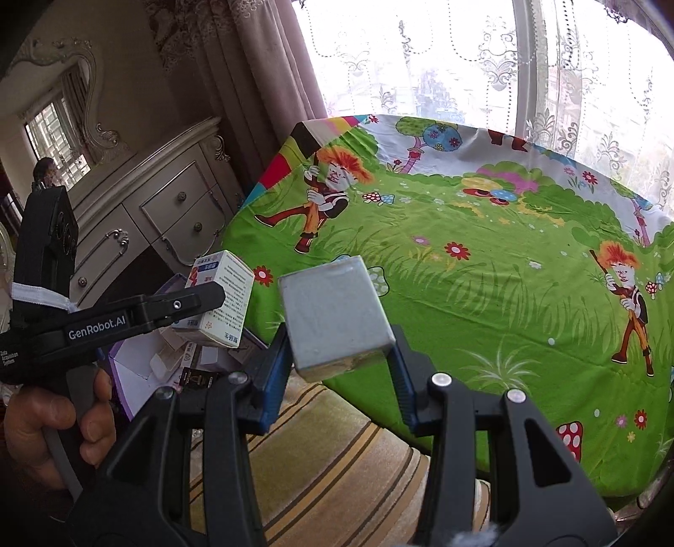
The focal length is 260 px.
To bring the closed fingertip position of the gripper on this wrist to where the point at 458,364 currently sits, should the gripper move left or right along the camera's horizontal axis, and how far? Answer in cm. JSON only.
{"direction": "right", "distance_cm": 12.6}

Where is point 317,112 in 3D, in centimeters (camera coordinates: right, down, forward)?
(-6.7, -42.5, 65.2)

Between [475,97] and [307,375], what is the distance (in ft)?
2.414

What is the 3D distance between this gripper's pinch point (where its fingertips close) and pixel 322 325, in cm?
3.0

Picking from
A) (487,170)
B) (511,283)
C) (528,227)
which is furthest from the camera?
(487,170)

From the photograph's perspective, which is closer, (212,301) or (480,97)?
(212,301)

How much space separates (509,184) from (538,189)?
68mm

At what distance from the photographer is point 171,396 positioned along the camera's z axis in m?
0.061

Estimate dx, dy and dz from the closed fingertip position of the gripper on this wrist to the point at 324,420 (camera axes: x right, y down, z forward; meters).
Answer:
(-0.016, 0.100, 0.061)

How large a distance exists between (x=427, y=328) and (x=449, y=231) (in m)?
0.176

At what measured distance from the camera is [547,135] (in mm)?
425

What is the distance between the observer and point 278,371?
8.5 cm

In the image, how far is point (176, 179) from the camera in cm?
57.6

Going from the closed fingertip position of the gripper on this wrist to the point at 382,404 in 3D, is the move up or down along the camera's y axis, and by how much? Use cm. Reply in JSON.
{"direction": "down", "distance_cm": 11.0}

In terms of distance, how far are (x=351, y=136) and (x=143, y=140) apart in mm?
859

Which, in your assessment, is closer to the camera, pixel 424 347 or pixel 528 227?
pixel 424 347

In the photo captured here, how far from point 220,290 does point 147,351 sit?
432 millimetres

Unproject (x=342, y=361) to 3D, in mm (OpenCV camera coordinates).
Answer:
(0, 40, 97)

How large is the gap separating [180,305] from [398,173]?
509 mm

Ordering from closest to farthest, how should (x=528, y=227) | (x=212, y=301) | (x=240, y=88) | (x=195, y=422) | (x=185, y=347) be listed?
(x=195, y=422) → (x=212, y=301) → (x=528, y=227) → (x=185, y=347) → (x=240, y=88)

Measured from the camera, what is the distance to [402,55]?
512 mm

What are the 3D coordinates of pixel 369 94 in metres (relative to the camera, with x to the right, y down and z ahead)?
(0.083, -0.493, 0.650)

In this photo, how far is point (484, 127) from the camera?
56.4cm

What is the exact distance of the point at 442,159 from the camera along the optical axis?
0.542 metres

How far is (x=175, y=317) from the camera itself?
13.1 centimetres

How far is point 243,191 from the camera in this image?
797 millimetres

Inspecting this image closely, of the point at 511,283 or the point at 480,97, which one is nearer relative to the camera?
the point at 511,283
